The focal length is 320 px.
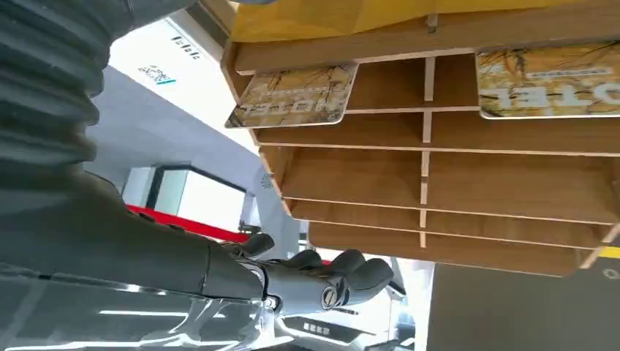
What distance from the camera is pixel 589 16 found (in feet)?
0.32

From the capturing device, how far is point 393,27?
12.1cm

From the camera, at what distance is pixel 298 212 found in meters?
0.26

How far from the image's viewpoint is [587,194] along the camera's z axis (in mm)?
163

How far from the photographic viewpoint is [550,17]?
102 mm

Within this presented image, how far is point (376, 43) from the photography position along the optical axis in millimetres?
121

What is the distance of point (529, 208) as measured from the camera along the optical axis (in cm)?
16.9

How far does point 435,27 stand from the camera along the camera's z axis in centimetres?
11.3

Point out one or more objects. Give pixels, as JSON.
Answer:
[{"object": "rack", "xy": [439, 176]}]
